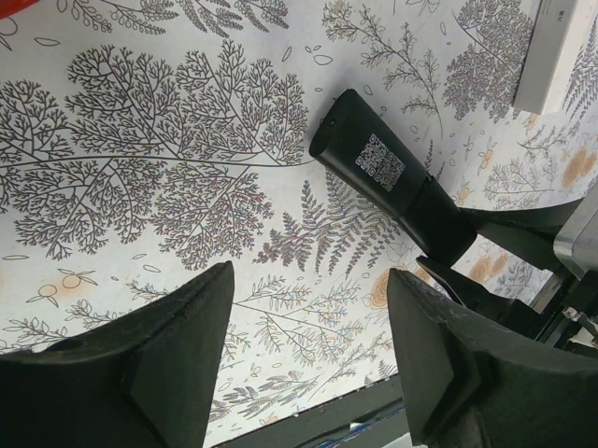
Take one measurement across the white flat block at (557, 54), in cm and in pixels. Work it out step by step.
Actual span ≈ 3.6 cm
Edge pixels: (528, 47), (577, 60)
Span in pixels = √((577 − 528)² + (60 − 47)²) = 51 px
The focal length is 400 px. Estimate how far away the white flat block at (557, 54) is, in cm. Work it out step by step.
Distance from the camera = focal length × actual span ÷ span in pixels = 400 × 3.6 ÷ 51 = 28.2 cm
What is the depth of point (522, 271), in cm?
50.1
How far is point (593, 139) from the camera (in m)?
0.45
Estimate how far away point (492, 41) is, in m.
0.27
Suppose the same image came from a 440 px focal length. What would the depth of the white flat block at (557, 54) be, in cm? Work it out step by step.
Distance from the camera = focal length × actual span ÷ span in pixels = 440 × 3.6 ÷ 51 = 31.1 cm
